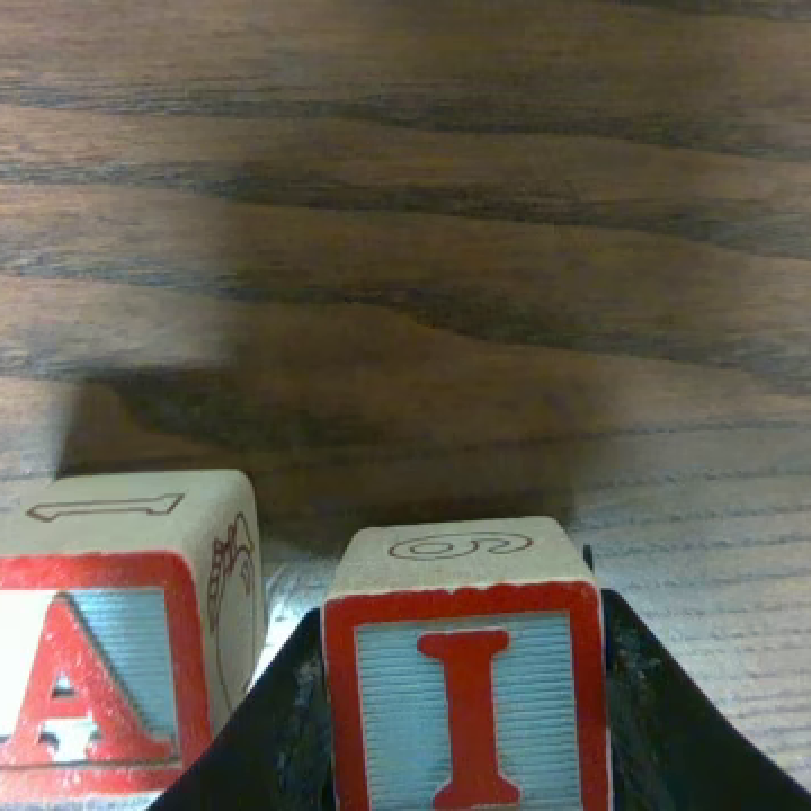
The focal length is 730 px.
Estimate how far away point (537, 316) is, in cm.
10.6
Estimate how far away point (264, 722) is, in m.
0.07
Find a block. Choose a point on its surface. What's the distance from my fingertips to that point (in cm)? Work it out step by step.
Where the fingertips would meet: pixel (444, 670), depth: about 9.5 cm
Block: pixel (465, 604), depth: about 7.7 cm
Ahead = object depth - fingertip depth = 7.7 - 9.5 = -1.8 cm
Right of the fingertips: about 0.2 cm
Down from the fingertips: about -1.3 cm
Straight-line distance = sqrt(ahead^2 + right^2 + down^2) = sqrt((-1.8)^2 + 0.2^2 + (-1.3)^2) = 2.2 cm
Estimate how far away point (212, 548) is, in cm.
8.6
